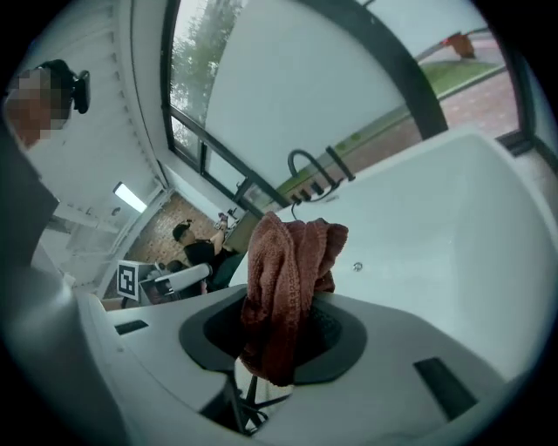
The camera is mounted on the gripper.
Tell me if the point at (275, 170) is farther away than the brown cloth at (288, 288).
yep
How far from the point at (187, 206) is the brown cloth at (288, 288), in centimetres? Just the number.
333.1
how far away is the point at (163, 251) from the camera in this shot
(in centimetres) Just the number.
219.5
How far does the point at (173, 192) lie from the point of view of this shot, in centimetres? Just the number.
252.4
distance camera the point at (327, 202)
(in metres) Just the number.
0.702
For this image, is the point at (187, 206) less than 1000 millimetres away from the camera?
nope
